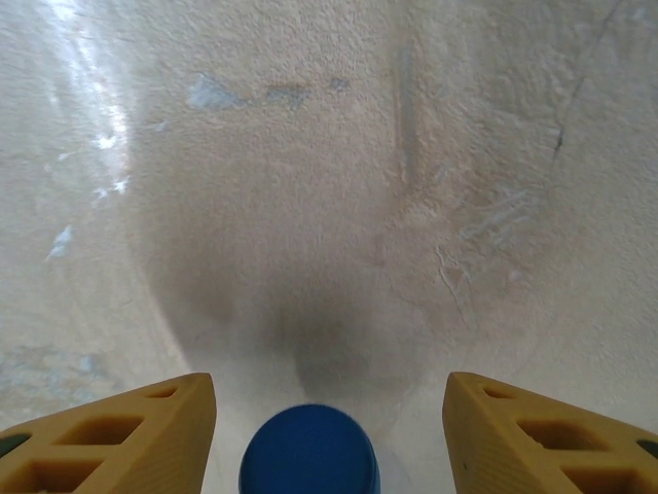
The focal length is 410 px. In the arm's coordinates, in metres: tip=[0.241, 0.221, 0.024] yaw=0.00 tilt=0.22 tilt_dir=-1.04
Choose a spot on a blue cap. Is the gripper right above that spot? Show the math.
Blue cap: at (309, 450)
Going straight down, the gripper lands at: (329, 390)
Gap right in the picture ~ -0.005 m
Gap up in the picture ~ -0.005 m
Picture right, in the arm's axes = (cos(yaw), sin(yaw)) = (cos(0.00), sin(0.00)) = (1.000, 0.000)
Picture up, in the arm's axes = (-sin(yaw), cos(yaw)) = (0.000, 1.000)
Move = gap right * picture right + gap up * picture up = -0.005 * (1.000, 0.000) + (-0.005) * (0.000, 1.000) = (-0.005, -0.005) m
New position = tip + move = (0.241, 0.221) + (-0.005, -0.005) = (0.236, 0.216) m
Distance to move = sqrt((-0.005)**2 + (-0.005)**2) = 0.007 m
Lined up (within 0.02 m)? 0.007 < 0.02, so yes
